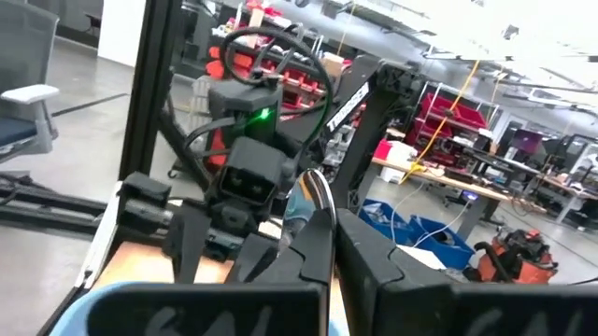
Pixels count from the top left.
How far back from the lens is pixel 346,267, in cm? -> 8.3 cm
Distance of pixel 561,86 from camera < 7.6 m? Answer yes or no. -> yes
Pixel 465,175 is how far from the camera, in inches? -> 102.3 in
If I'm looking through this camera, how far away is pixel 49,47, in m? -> 1.505 m
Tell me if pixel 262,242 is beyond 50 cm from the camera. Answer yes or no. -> no
